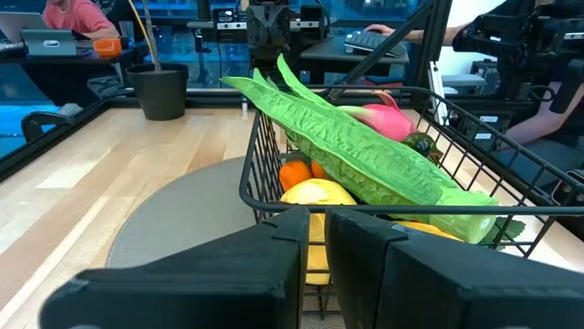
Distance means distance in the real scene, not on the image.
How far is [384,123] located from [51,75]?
2.601 meters

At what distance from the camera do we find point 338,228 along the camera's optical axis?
86mm

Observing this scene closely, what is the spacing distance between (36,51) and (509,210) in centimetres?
265.0

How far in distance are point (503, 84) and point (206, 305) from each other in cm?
100.2

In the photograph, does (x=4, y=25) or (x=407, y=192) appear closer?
(x=407, y=192)

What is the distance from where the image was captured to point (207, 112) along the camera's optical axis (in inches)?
30.58

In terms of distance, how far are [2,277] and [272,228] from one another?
1.206 feet

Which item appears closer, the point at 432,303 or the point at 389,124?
the point at 432,303

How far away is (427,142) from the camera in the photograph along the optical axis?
1.080ft

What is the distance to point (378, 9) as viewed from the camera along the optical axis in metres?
2.609

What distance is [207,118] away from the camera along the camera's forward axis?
29.02 inches

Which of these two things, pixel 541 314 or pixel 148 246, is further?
pixel 148 246

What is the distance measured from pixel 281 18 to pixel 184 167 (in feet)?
0.963

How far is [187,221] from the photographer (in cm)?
37.9

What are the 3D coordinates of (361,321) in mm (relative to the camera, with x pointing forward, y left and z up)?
(76, -17, -38)

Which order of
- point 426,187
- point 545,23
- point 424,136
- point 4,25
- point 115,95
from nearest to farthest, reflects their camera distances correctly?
point 426,187, point 424,136, point 545,23, point 115,95, point 4,25

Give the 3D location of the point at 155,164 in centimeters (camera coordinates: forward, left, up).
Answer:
(51.7, 22.6, -0.1)

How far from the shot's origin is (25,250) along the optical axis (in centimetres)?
32.9

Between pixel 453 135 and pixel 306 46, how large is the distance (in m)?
0.357

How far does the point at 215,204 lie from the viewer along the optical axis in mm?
411

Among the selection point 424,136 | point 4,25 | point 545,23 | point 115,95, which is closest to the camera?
point 424,136

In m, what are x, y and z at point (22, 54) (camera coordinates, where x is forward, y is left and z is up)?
(2.033, 1.774, 0.720)

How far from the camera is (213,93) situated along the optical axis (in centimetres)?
85.0
